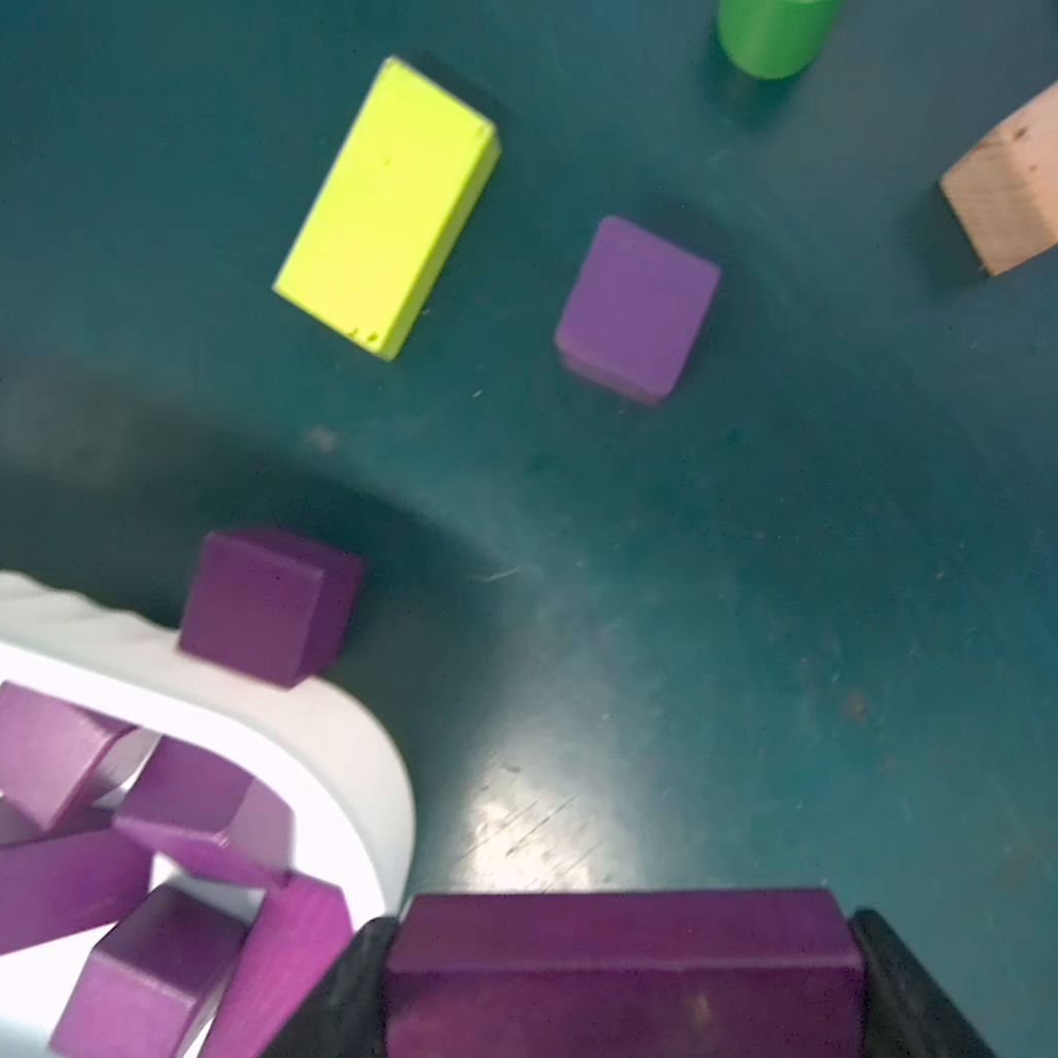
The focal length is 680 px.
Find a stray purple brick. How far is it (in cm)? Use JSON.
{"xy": [148, 991], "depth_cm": 16.7}
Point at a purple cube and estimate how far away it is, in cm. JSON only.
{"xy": [641, 297], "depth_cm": 15.7}
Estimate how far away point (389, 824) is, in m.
0.16
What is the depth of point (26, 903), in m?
0.18
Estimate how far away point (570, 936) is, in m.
0.07
